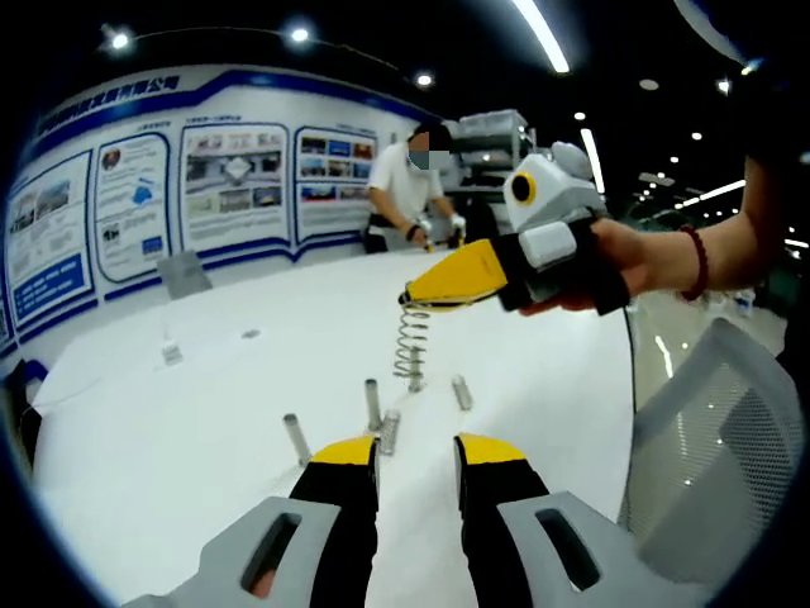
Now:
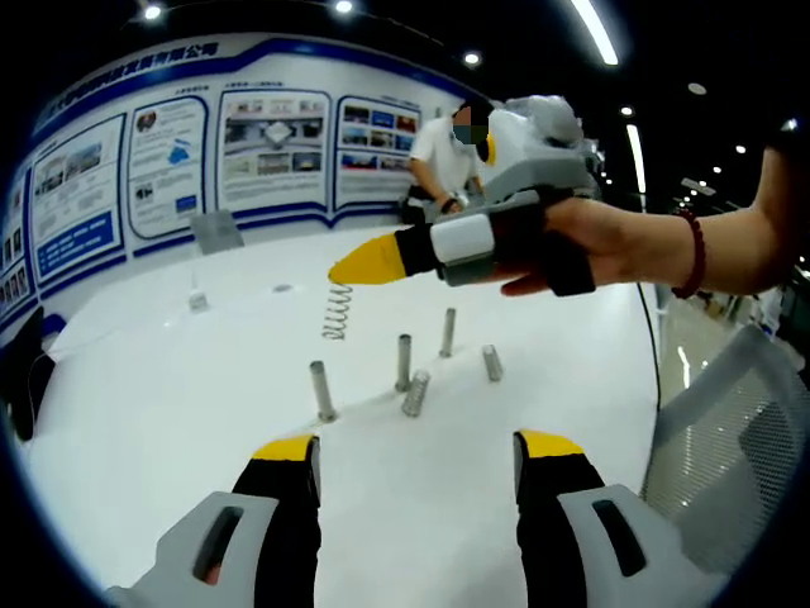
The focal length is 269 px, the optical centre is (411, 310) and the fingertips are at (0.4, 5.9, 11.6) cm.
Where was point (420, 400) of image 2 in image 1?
[393, 438]
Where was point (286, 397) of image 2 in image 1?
[265, 447]
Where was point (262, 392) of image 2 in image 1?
[242, 443]
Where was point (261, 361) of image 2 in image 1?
[237, 413]
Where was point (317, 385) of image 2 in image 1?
[292, 436]
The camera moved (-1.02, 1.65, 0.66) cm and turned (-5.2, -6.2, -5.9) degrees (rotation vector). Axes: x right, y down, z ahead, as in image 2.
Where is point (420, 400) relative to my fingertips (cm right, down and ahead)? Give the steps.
Match in image 1: (393, 438)
Lens distortion: small
Without the rotation = (393, 438) rotated by (5.2, 6.2, 5.9) degrees = (411, 408)
Shift in x = 411 - 420 = -9 px, too small to triangulate
Estimated depth ≈ 23.8 cm
Right of the camera ≈ 0.8 cm
Down from the camera ≈ 8.3 cm
Offset = (right, down, depth) - fingertips = (0.8, 8.3, 23.8) - (0.4, 5.9, 11.6) = (0.4, 2.4, 12.2) cm
Between the fingers? no
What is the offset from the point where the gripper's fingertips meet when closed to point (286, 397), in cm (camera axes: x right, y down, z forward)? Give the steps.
Match in image 1: (265, 447)
Lens distortion: too large to triangulate
Estimated depth ≈ 23.3 cm
Right of the camera ≈ -12.2 cm
Down from the camera ≈ 8.5 cm
Offset = (right, down, depth) - fingertips = (-12.2, 8.5, 23.3) - (0.4, 5.9, 11.6) = (-12.6, 2.6, 11.7) cm
Between the fingers? no
